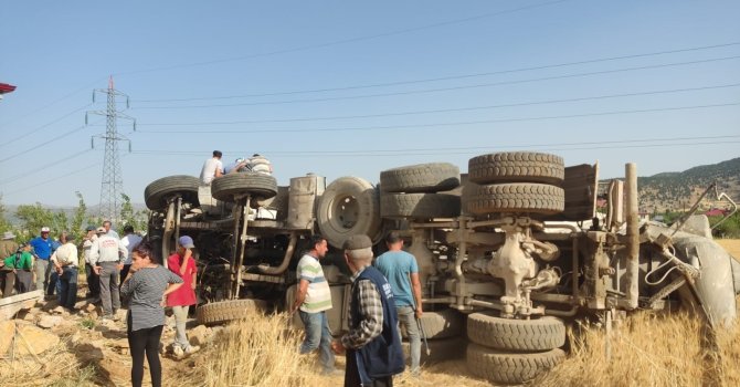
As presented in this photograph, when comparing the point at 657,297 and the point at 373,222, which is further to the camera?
the point at 373,222

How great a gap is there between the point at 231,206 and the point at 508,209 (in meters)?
5.65

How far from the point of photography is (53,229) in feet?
75.4

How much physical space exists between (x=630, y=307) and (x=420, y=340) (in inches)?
86.9

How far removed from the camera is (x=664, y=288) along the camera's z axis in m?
6.23

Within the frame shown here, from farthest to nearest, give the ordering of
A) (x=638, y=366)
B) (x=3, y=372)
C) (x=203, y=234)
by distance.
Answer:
1. (x=203, y=234)
2. (x=3, y=372)
3. (x=638, y=366)

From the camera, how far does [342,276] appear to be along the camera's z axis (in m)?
8.22

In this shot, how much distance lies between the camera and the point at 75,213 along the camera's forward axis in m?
22.5

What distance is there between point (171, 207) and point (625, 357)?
25.2 feet

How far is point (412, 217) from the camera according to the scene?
723 cm

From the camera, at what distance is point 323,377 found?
536cm

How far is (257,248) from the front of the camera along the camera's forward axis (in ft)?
33.3

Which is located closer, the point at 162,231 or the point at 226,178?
the point at 226,178

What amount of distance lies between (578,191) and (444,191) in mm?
1647

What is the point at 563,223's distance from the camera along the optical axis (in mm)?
7148

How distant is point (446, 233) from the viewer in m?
7.37

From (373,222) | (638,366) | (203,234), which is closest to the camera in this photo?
(638,366)

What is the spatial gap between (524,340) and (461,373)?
0.94 m

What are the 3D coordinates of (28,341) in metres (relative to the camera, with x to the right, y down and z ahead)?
(-3.80, 1.64, 6.41)

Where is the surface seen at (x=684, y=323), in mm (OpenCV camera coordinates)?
(3267, 1349, 5988)

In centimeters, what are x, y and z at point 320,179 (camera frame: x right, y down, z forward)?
(-77, -22, 901)

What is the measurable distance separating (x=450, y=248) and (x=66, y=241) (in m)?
8.30

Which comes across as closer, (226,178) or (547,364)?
(547,364)
